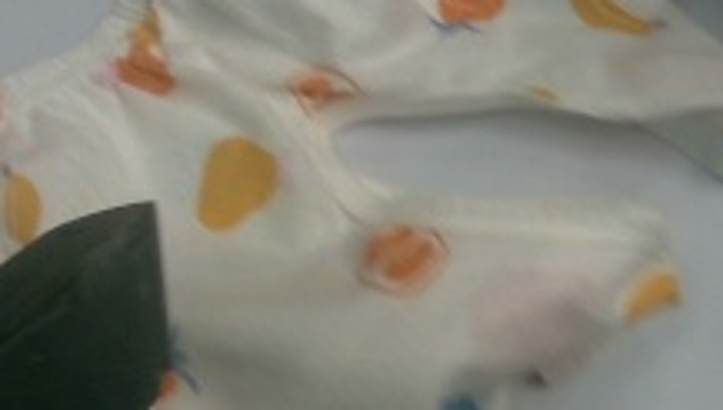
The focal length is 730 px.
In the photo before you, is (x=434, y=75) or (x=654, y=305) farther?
(x=434, y=75)

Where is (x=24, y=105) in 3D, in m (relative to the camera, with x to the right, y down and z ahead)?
(-0.111, -0.033, 0.254)

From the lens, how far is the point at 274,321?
0.686ft

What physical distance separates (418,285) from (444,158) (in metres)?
0.06

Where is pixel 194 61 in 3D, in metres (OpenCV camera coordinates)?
(-0.056, -0.049, 0.258)

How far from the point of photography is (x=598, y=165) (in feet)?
0.80

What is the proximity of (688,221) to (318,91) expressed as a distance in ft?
0.43

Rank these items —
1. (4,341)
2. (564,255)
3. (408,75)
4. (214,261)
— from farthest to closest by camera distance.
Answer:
(408,75) → (214,261) → (564,255) → (4,341)

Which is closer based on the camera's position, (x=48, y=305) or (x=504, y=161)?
(x=48, y=305)

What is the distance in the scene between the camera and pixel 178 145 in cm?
24.6

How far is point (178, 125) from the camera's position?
249 millimetres

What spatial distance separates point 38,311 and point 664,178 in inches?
8.61

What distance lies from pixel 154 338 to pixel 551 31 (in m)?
0.22

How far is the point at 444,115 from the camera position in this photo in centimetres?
25.3

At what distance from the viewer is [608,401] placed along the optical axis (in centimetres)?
19.7

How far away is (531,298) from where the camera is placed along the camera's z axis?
18.7 cm

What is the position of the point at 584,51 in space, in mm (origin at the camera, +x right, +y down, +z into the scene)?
(81, -55, 254)

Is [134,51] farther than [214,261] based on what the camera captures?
Yes

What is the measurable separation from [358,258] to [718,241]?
0.389 ft

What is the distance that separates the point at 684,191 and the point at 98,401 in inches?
8.43

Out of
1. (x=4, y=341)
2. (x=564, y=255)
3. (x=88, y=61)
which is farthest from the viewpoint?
(x=88, y=61)

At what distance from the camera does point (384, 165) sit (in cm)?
24.0

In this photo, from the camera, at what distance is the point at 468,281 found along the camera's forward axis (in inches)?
7.57
